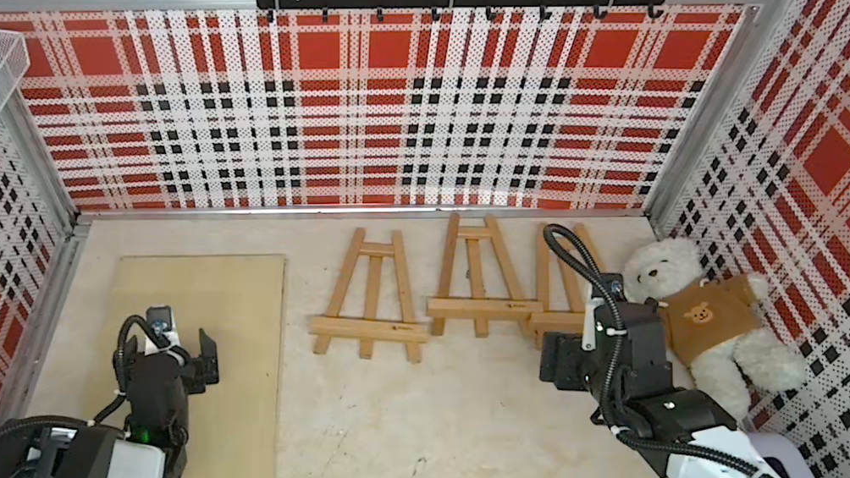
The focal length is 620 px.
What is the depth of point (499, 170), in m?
1.23
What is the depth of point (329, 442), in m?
0.93
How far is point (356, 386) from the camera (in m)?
1.00
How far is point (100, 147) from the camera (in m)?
1.16
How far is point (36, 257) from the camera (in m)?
1.17
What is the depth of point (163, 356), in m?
0.76
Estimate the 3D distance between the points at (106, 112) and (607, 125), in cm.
90.3
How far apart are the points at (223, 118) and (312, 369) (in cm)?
48.0
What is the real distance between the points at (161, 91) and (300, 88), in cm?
23.9
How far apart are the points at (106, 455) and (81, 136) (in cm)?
78.1
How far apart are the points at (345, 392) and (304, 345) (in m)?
0.11
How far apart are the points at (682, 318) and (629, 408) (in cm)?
46.0
